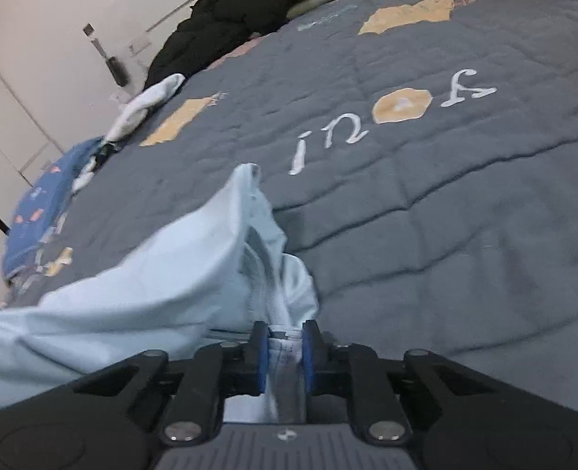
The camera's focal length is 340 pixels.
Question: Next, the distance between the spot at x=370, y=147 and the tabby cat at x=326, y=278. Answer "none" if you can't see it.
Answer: none

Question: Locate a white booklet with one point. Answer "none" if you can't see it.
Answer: none

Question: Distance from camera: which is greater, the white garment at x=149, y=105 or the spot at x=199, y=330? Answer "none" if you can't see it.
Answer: the white garment at x=149, y=105

